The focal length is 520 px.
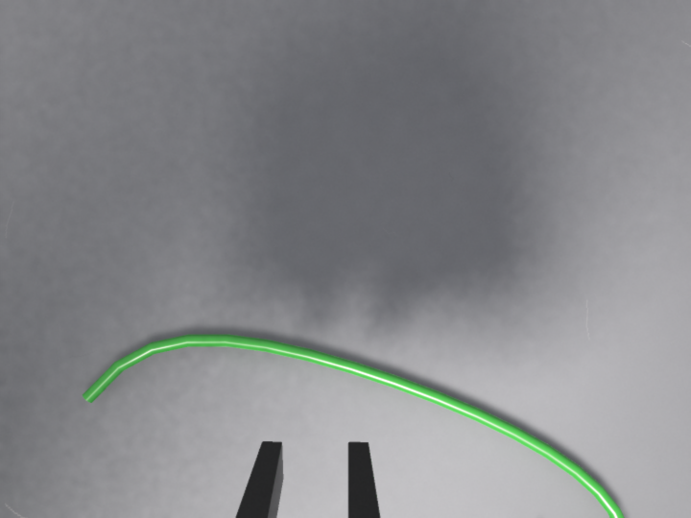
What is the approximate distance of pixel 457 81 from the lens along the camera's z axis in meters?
0.276

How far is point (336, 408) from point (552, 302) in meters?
0.113

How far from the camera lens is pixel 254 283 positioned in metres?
0.250

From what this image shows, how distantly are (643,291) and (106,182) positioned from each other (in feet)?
0.880

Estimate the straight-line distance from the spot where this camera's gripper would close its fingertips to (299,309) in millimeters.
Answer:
86

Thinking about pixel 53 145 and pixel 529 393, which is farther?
pixel 53 145

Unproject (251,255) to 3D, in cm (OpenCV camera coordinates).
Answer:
(-4.5, -0.2, 25.4)

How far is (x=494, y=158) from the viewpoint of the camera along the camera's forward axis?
10.45 inches

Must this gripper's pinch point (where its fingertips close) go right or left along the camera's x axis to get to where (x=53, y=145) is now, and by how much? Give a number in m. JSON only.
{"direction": "left", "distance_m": 0.139}

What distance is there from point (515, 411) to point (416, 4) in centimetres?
21.8

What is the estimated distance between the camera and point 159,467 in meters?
0.231

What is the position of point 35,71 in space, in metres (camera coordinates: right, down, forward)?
(-0.164, -0.099, 0.277)

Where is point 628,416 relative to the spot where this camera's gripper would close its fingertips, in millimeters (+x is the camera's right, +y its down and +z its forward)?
(138, 4, 62)

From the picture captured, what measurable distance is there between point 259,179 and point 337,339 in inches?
3.49

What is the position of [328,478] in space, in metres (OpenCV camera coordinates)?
(-0.007, 0.096, 0.230)

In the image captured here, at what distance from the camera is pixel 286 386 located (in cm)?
23.9

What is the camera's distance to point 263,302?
248 mm

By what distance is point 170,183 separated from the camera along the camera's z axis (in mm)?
262

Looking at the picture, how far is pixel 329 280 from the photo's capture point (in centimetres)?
25.1

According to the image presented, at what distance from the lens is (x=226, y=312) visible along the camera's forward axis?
24.7 cm

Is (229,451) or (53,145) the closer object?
(229,451)

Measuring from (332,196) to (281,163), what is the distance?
3.1 centimetres

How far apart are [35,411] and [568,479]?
240mm
